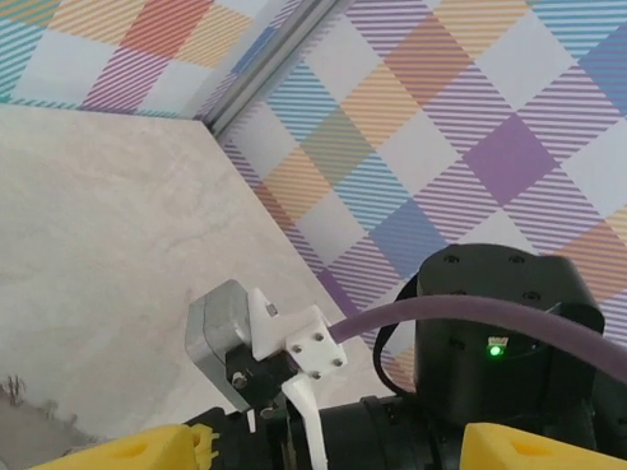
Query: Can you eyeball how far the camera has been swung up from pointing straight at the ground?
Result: 65 degrees
